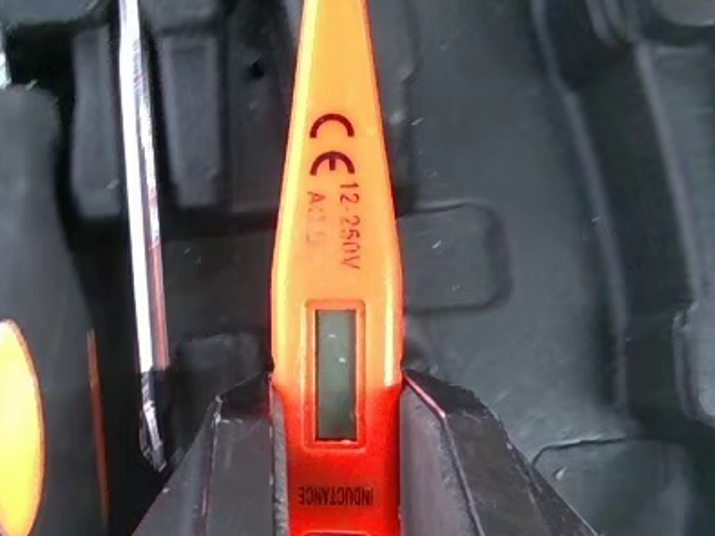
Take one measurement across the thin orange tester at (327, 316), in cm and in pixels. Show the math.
True size ~ 1.6 cm
Edge pixels: (272, 316), (400, 316)
Apparent size = 400 - 272 = 128 px
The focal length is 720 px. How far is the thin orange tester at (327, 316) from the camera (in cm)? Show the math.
Depth = focal length * true size / apparent size = 720 * 1.6 / 128 = 9.0 cm
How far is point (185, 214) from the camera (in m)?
0.118
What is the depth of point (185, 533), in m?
0.066
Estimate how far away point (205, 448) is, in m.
0.080
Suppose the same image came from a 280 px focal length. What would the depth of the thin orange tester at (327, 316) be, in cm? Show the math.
Depth = focal length * true size / apparent size = 280 * 1.6 / 128 = 3.5 cm
